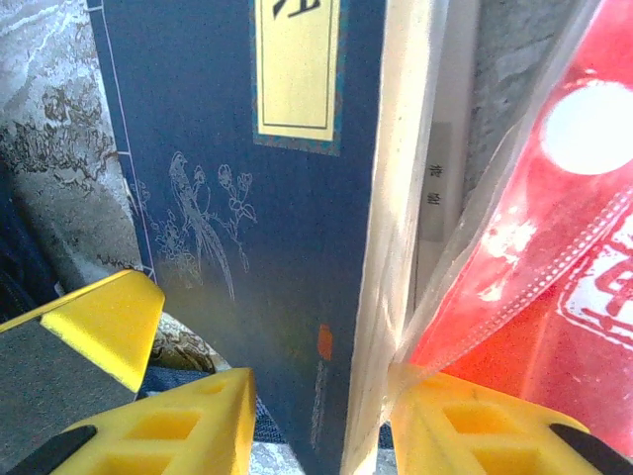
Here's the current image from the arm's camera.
what correction lines the end effector up with the navy booklet @ 271,119? horizontal and vertical
a) 1.2 cm to the left / 5.9 cm down
b) 1.2 cm to the left / 5.9 cm up
b)

Quick check: fingertips to the navy booklet @ 271,119, along the approach axis, how far?
a) 0.5 cm
b) 1.1 cm
c) 2.4 cm
d) 0.2 cm
c)

